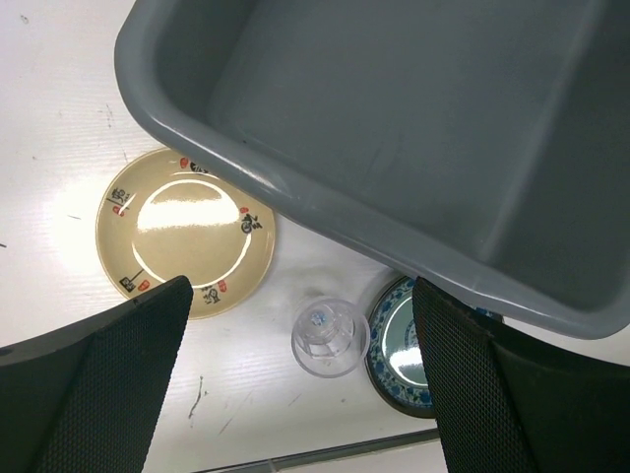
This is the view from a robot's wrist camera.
[request] Report the depth value at point x=191, y=357.
[reply] 35.4 centimeters.
[request] Report the depth value at the table at x=59, y=99.
[reply] 32.4 centimeters.
[request] Report the depth value at point x=559, y=159.
[reply] 37.4 centimeters.
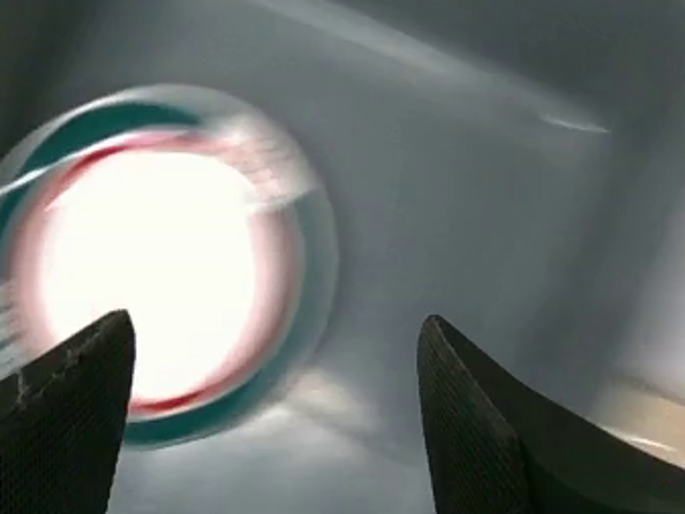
[request] Report the depth value at the bin at x=553, y=155.
[reply] 45.2 centimeters.
[request] Report the depth value at point x=53, y=488.
[reply] 10.3 centimeters.
[request] Report the depth value at point x=669, y=25.
[reply] 34.8 centimeters.
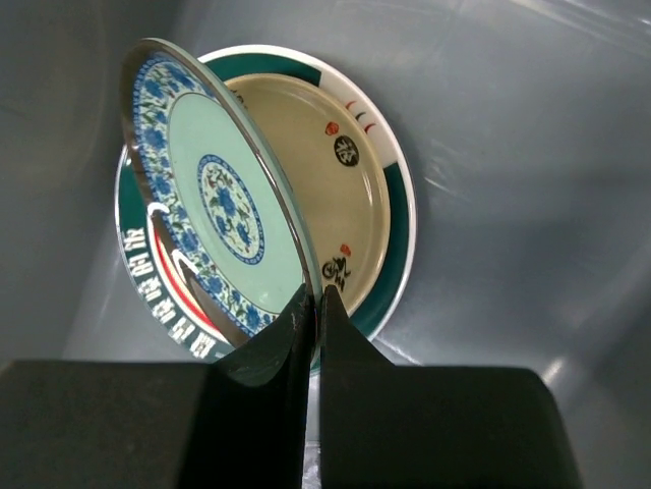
[request] Report the depth value at point x=586, y=411.
[reply] 20.3 centimeters.
[request] Report the depth value at the teal patterned plate at x=219, y=204.
[reply] 18.2 centimeters.
[request] Report the depth value at point x=191, y=360.
[reply] 30.0 centimeters.
